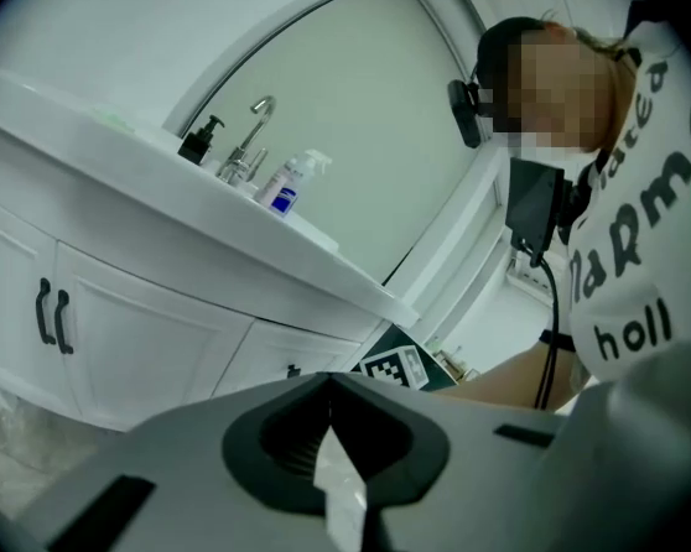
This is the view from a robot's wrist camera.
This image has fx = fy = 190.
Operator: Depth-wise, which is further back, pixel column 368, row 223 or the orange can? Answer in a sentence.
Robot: I don't see the orange can anywhere in the frame.
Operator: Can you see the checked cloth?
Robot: no
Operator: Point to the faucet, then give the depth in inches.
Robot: column 255, row 128, 16.0 in
